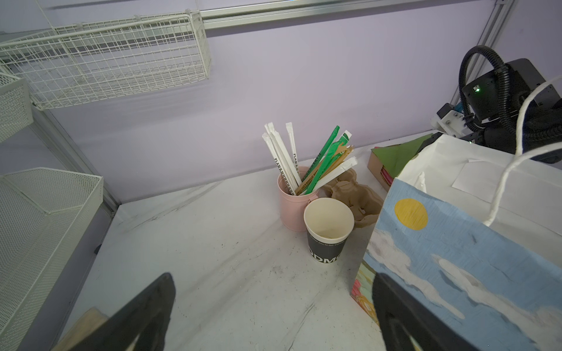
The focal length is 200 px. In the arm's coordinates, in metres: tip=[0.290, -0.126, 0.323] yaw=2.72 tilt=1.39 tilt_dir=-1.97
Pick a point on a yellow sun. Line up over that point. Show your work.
Yellow sun: pixel (411, 214)
Where the gripper would land: below the picture
Offset right in the picture: about 0.129 m
Offset up in the picture: about 0.084 m
Picture right, in the arm's axes = (cos(yaw), sin(yaw)) = (cos(2.72), sin(2.72)) = (-0.912, 0.409)
Picture up, in the arm's axes = (-sin(yaw), cos(yaw)) = (-0.409, -0.912)
Move = offset right * picture right + offset up * picture up = 0.129 * (-0.912, 0.409) + 0.084 * (-0.409, -0.912) = (-0.152, -0.024) m
Goal = tip + move = (0.290, -0.126) + (-0.152, -0.024) = (0.138, -0.150) m
Length of the move = sqrt((-0.152)^2 + (-0.024)^2) = 0.154 m
Lined up to begin with (within 0.02 m)? 0.154 >= 0.02, so no
